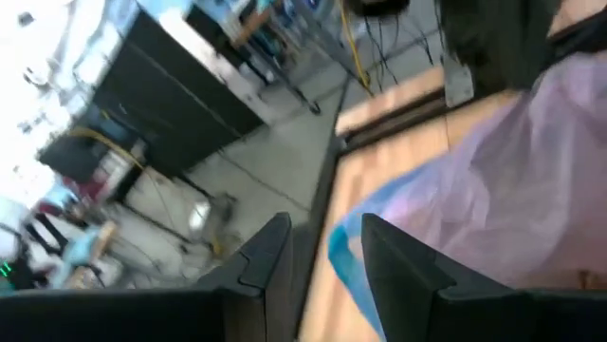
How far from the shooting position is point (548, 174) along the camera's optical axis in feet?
0.621

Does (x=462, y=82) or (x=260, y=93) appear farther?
(x=260, y=93)

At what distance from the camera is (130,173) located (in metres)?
2.575

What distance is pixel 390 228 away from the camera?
0.089m

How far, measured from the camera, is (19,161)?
10.828 ft

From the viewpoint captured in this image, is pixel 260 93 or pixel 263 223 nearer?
pixel 263 223

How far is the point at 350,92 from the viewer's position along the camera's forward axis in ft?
9.201

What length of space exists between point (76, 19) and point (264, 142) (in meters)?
2.482

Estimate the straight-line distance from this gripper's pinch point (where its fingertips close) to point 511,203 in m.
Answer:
0.148

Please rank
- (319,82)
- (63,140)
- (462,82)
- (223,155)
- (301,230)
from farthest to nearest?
(223,155) > (319,82) > (63,140) > (301,230) > (462,82)

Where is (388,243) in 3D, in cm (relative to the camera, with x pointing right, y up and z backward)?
(2.1, -1.8, -7.9)

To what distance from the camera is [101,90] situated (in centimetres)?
328.3

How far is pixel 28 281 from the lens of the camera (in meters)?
1.898

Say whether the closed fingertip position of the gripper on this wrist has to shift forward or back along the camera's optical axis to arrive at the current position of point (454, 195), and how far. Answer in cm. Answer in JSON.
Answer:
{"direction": "forward", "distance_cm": 8.4}

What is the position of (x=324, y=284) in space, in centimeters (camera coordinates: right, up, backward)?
(3.5, -20.4, -56.7)

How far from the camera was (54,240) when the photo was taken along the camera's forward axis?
7.068ft

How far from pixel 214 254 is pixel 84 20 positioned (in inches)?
119.76

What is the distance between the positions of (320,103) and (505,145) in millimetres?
3038

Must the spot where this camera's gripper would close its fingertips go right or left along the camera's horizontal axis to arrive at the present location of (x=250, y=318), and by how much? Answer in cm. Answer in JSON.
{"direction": "left", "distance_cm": 1.9}

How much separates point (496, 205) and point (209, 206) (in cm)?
317.7

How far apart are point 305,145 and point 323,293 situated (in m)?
2.286

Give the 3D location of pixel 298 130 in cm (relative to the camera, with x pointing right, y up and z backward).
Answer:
(-7.9, 44.3, -313.2)

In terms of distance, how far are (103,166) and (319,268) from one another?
8.408ft

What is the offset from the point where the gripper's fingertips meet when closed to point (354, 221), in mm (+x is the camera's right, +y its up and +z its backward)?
(18, -9, -73)

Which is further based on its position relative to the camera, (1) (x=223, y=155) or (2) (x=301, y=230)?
(1) (x=223, y=155)

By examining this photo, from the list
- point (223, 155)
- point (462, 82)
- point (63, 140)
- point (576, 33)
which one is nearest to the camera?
point (576, 33)

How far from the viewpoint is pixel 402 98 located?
74.2cm
